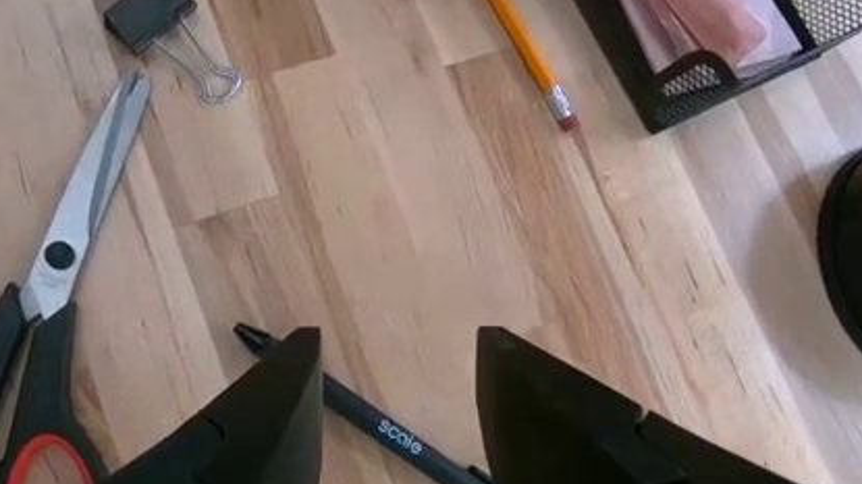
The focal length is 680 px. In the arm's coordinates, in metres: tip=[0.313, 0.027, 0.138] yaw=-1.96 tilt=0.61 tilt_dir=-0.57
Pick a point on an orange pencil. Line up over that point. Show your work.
Orange pencil: pixel (501, 3)
Going straight down, the gripper lands at: (323, 379)
Gap right in the picture ~ 0.078 m
Gap up in the picture ~ 0.165 m
Picture right, in the arm's axes = (cos(yaw), sin(yaw)) = (cos(-1.96), sin(-1.96)) = (-0.379, -0.925)
Picture up, in the arm's axes = (-sin(yaw), cos(yaw)) = (0.925, -0.379)
Move = gap right * picture right + gap up * picture up = 0.078 * (-0.379, -0.925) + 0.165 * (0.925, -0.379) = (0.123, -0.135) m
Goal = tip + move = (0.313, 0.027) + (0.123, -0.135) = (0.436, -0.108) m
Length of the move = sqrt(0.123**2 + (-0.135)**2) = 0.183 m
Lined up before moving (within 0.02 m)? 0.183 >= 0.02, so no
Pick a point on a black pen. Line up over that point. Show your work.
Black pen: pixel (468, 482)
Going straight down, the gripper lands at: (323, 379)
Gap right in the picture ~ 0.055 m
Gap up in the picture ~ -0.038 m
Picture right, in the arm's axes = (cos(yaw), sin(yaw)) = (cos(-1.96), sin(-1.96)) = (-0.379, -0.925)
Picture up, in the arm's axes = (-sin(yaw), cos(yaw)) = (0.925, -0.379)
Move = gap right * picture right + gap up * picture up = 0.055 * (-0.379, -0.925) + (-0.038) * (0.925, -0.379) = (-0.056, -0.036) m
Goal = tip + move = (0.313, 0.027) + (-0.056, -0.036) = (0.257, -0.009) m
Length of the move = sqrt((-0.056)**2 + (-0.036)**2) = 0.067 m
Lined up before moving (within 0.02 m)? 0.067 >= 0.02, so no
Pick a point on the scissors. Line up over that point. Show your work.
Scissors: pixel (34, 310)
Going straight down, the gripper lands at: (323, 379)
Gap right in the picture ~ -0.104 m
Gap up in the picture ~ 0.022 m
Picture right, in the arm's axes = (cos(yaw), sin(yaw)) = (cos(-1.96), sin(-1.96)) = (-0.379, -0.925)
Picture up, in the arm's axes = (-sin(yaw), cos(yaw)) = (0.925, -0.379)
Move = gap right * picture right + gap up * picture up = -0.104 * (-0.379, -0.925) + 0.022 * (0.925, -0.379) = (0.060, 0.088) m
Goal = tip + move = (0.313, 0.027) + (0.060, 0.088) = (0.373, 0.115) m
Length of the move = sqrt(0.060**2 + 0.088**2) = 0.107 m
Lined up before moving (within 0.02 m)? 0.107 >= 0.02, so no
